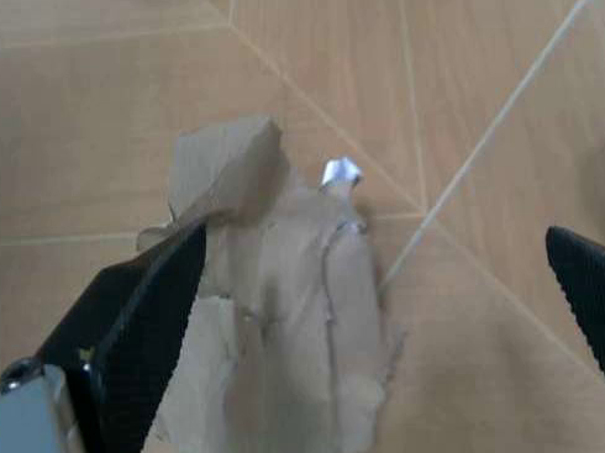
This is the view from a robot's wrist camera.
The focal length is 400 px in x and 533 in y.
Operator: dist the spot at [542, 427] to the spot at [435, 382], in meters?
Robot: 0.060 m
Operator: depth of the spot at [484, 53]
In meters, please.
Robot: 0.295 m
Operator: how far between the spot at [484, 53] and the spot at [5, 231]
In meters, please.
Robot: 0.372 m
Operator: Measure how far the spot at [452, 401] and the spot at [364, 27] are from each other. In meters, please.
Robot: 0.224 m
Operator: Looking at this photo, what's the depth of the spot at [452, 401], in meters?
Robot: 0.219 m
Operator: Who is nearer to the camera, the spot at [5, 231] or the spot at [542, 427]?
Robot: the spot at [542, 427]
